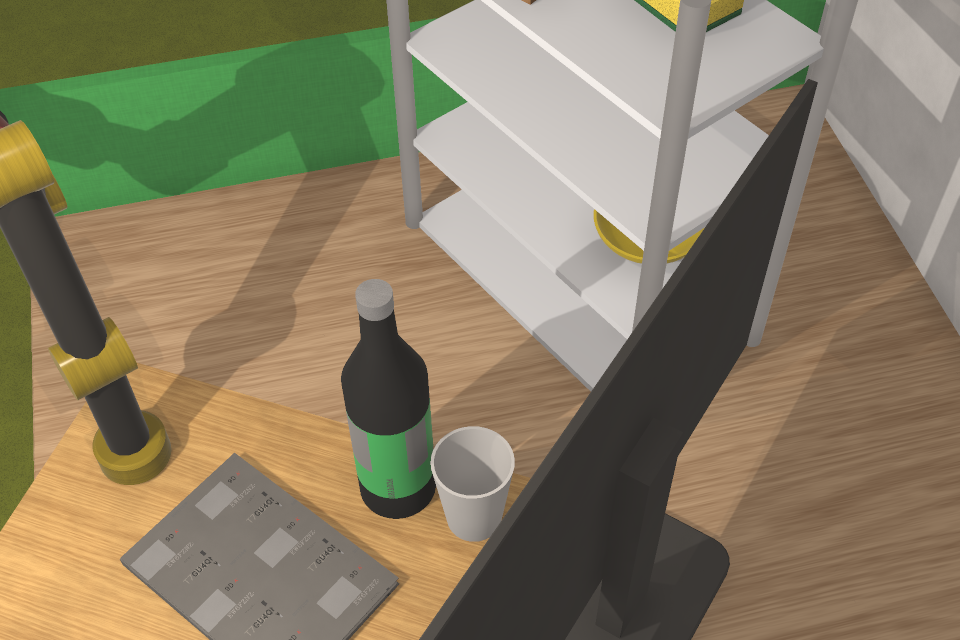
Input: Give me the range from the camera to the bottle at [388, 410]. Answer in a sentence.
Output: The z-distance from the camera to the bottle at [388, 410] is 40.7 inches.
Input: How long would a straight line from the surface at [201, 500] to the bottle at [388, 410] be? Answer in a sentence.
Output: The straight-line distance between the surface at [201, 500] and the bottle at [388, 410] is 10.3 inches.
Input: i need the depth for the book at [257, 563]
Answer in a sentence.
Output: The photo places the book at [257, 563] at a depth of 44.9 inches.
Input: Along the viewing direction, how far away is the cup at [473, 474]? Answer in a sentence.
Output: The distance from the camera to the cup at [473, 474] is 46.1 inches.
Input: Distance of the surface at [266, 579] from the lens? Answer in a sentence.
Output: The range from the camera to the surface at [266, 579] is 44.4 inches.
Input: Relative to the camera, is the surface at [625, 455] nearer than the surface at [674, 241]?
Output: Yes
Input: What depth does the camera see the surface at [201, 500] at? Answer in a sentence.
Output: Relative to the camera, the surface at [201, 500] sits at a depth of 46.5 inches.
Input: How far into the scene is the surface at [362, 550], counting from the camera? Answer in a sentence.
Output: Relative to the camera, the surface at [362, 550] sits at a depth of 45.1 inches.
